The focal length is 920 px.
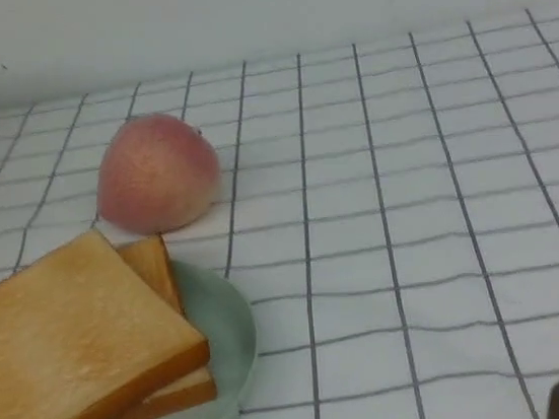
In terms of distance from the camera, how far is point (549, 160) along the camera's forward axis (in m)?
0.563

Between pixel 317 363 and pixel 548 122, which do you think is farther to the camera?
pixel 548 122

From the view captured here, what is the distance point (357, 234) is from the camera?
542mm

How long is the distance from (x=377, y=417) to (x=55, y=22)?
19.77 inches

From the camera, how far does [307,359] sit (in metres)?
0.461

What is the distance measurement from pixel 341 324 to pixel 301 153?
0.186 metres

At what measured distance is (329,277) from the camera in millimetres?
514

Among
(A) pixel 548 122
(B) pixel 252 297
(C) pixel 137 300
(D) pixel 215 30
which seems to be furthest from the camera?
(D) pixel 215 30

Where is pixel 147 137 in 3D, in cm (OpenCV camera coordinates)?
(-7.9, -4.3, 55.1)

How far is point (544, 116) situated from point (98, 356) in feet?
1.098

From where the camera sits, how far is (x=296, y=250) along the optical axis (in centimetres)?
54.2

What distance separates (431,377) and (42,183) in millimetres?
364

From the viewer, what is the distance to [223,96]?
737 millimetres

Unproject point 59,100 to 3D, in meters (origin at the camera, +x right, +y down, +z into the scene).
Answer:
(-0.194, -0.096, 0.805)

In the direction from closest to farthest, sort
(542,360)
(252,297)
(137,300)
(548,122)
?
1. (542,360)
2. (137,300)
3. (252,297)
4. (548,122)

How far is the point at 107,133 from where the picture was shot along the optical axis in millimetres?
728

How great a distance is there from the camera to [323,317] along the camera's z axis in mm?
486

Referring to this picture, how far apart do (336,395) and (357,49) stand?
0.390 m

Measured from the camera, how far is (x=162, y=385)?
0.433 meters

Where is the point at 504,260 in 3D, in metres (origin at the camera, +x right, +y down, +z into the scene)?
(0.120, 0.027, 0.495)

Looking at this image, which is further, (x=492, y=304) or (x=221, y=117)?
(x=221, y=117)

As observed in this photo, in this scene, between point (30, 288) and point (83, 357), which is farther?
point (30, 288)

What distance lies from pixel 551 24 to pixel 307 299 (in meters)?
0.345
